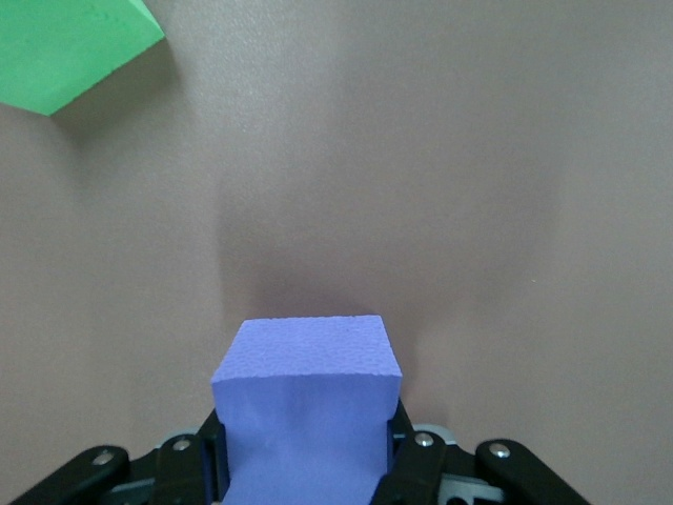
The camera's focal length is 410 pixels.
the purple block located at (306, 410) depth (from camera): 11.8 centimetres
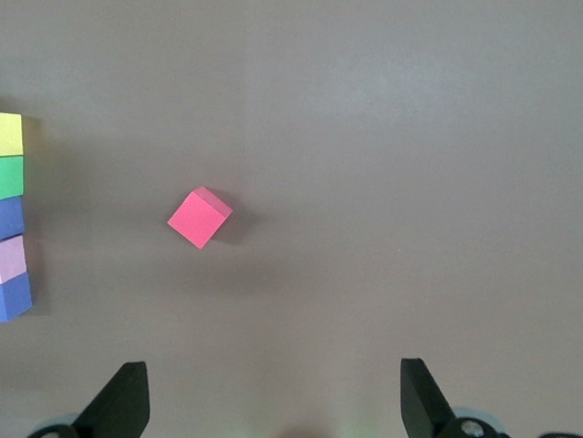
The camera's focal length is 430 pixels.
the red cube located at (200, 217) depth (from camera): 60.5 centimetres
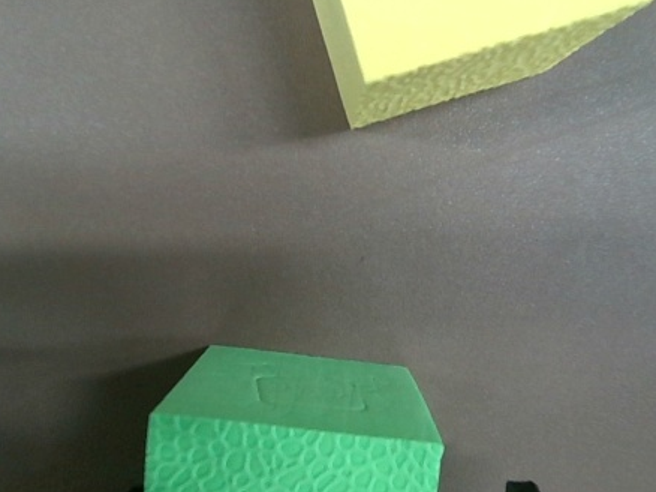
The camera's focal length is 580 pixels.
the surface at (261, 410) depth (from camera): 12.1 centimetres
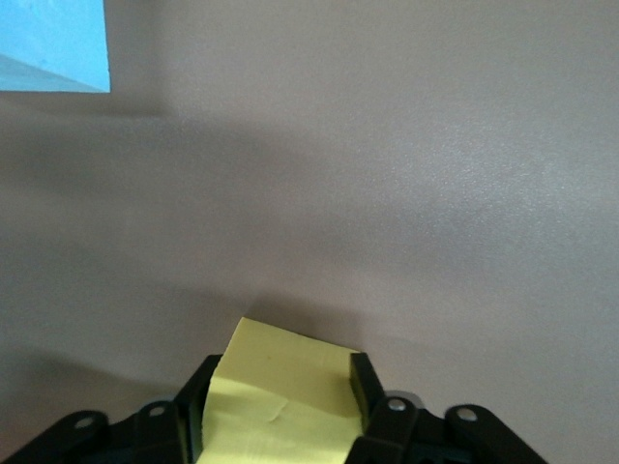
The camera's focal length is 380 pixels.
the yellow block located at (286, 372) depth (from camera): 14.3 centimetres
